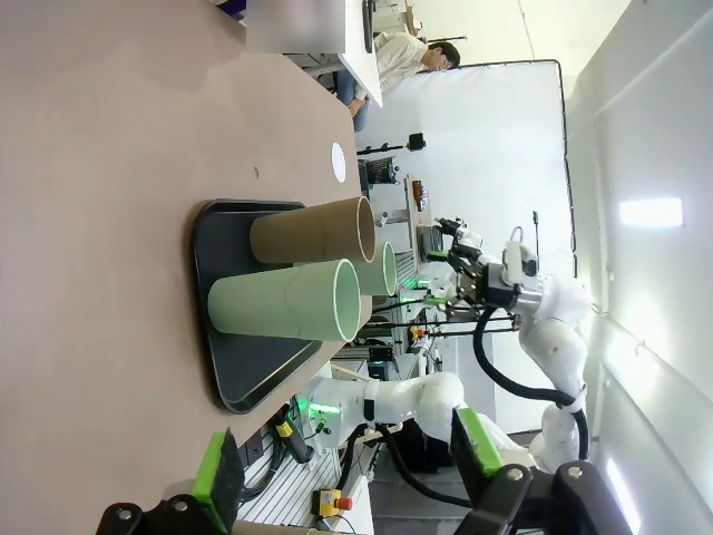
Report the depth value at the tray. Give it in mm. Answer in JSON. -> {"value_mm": 523}
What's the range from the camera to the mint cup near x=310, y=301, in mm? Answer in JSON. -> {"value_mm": 384}
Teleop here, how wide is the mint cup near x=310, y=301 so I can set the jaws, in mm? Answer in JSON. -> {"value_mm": 71}
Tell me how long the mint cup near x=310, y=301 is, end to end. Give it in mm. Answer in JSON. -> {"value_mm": 173}
